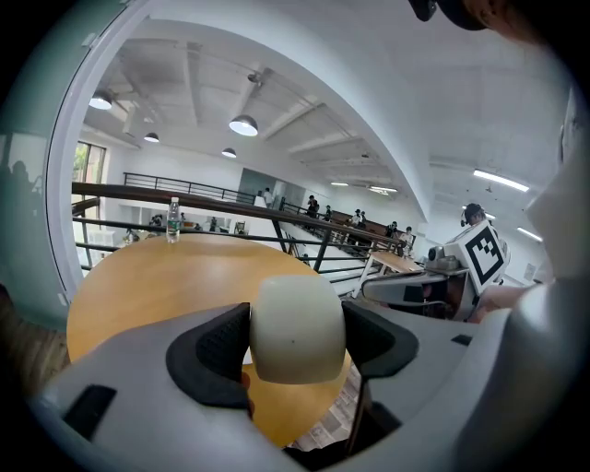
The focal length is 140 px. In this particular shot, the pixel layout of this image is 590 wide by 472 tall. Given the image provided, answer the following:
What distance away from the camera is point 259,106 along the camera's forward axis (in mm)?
3397

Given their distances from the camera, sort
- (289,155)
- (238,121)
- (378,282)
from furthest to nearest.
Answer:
(289,155), (238,121), (378,282)

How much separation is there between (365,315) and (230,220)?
6.66 metres

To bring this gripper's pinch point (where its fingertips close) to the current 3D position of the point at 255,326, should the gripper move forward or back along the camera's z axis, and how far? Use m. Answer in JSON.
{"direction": "back", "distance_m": 0.020}

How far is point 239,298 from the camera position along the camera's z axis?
41.3 centimetres

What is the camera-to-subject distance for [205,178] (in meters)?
5.26

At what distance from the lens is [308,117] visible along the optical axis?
3542 mm

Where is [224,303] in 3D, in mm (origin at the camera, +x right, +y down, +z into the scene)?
(-214, 214, 369)

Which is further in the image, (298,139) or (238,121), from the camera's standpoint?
(298,139)

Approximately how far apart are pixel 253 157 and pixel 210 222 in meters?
3.61

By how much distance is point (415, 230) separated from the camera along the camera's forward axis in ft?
15.95

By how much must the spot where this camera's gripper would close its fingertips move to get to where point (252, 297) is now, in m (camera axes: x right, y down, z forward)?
(-0.153, 0.164, 0.327)

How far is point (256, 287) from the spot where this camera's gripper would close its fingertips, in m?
0.44

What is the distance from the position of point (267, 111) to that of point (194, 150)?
347.6cm

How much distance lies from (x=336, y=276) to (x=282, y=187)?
20.256 ft

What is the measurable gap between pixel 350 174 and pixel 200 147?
23.245 feet

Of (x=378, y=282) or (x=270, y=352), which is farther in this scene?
(x=378, y=282)

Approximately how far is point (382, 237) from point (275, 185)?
242.14 inches

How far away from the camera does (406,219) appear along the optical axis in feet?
16.90

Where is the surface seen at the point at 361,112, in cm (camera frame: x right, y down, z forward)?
(71.4, -129.0, 111.8)

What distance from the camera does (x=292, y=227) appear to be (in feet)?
18.73

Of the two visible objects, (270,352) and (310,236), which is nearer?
(270,352)

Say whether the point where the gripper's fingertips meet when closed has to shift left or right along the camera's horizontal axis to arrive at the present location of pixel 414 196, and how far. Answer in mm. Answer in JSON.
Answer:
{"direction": "right", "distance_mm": 2917}

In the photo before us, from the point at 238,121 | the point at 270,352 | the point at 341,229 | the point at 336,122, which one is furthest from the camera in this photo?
the point at 336,122

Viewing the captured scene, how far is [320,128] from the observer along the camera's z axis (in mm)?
3965

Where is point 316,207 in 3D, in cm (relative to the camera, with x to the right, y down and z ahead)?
(106.3, -125.2, 667.1)

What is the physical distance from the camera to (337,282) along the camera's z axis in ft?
6.49
